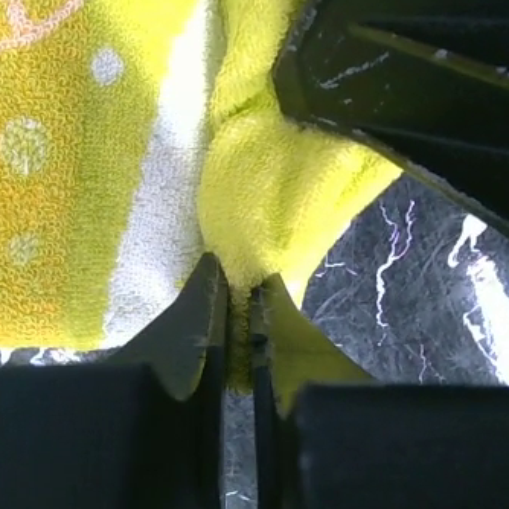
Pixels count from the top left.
For this image, determine the depth of the towel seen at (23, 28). Measure in cm. Return JSON. Answer: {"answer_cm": 12.4}
Give the lateral move that would center the gripper on the towel. Measure in cm. Return JSON. Use signs: + is right. Answer: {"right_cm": -4.6}
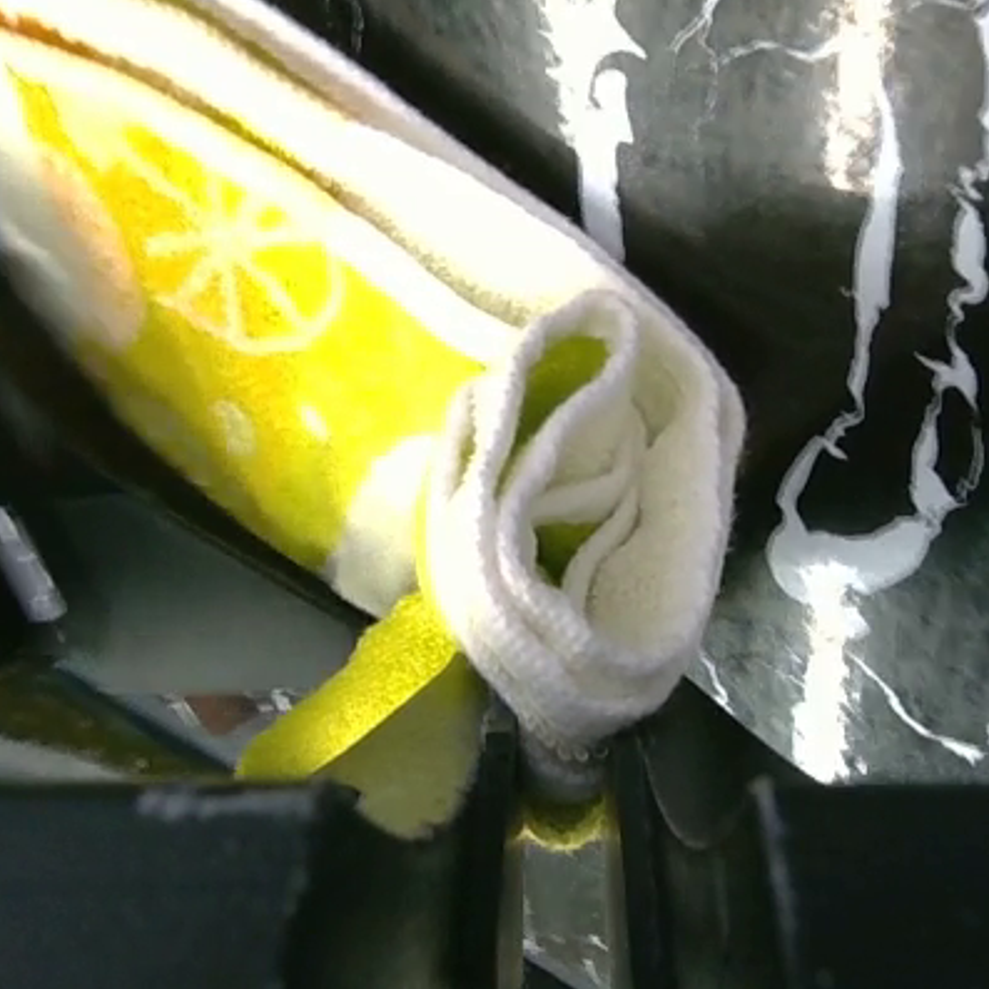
For this image, determine the depth of the towel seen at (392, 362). Measure in cm. Return JSON. Answer: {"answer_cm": 13.9}
Give the lateral move that would center the gripper on the towel. Measure in cm. Return JSON. Positive means right. Answer: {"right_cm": -2.4}
